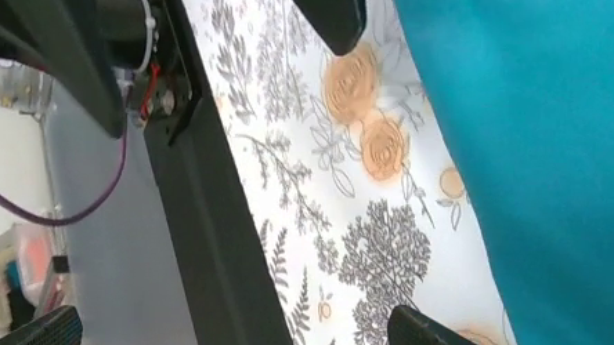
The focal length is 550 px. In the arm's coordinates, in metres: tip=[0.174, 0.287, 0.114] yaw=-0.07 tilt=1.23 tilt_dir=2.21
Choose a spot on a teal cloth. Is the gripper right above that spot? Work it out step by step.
Teal cloth: pixel (540, 13)
Spot straight below the gripper: (491, 287)
Offset right in the image ≈ 0.030 m
Offset up in the image ≈ 0.087 m
Image right, in the arm's axes = (cos(yaw), sin(yaw)) = (cos(-0.07), sin(-0.07)) = (0.998, -0.070)
Image up, in the arm's axes = (-sin(yaw), cos(yaw)) = (0.070, 0.998)
Move = offset right × image right + offset up × image up = 0.030 × (0.998, -0.070) + 0.087 × (0.070, 0.998) = (0.036, 0.085) m
New position = tip + move = (0.174, 0.287) + (0.036, 0.085) = (0.210, 0.372) m
Distance to move = √(0.036² + 0.085²) = 0.092 m
Lined up (within 0.02 m)? 0.092 ≥ 0.02, so no
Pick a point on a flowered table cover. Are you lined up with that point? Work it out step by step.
Flowered table cover: pixel (363, 211)
Spot straight below the gripper: (491, 287)
Offset right in the image ≈ -0.070 m
Offset up in the image ≈ 0.028 m
Image right, in the arm's axes = (cos(yaw), sin(yaw)) = (cos(-0.07), sin(-0.07)) = (0.998, -0.070)
Image up, in the arm's axes = (-sin(yaw), cos(yaw)) = (0.070, 0.998)
Move = offset right × image right + offset up × image up = -0.070 × (0.998, -0.070) + 0.028 × (0.070, 0.998) = (-0.068, 0.033) m
New position = tip + move = (0.174, 0.287) + (-0.068, 0.033) = (0.106, 0.320) m
Distance to move = √((-0.068)² + 0.033²) = 0.076 m
Lined up (within 0.02 m)? 0.076 ≥ 0.02, so no
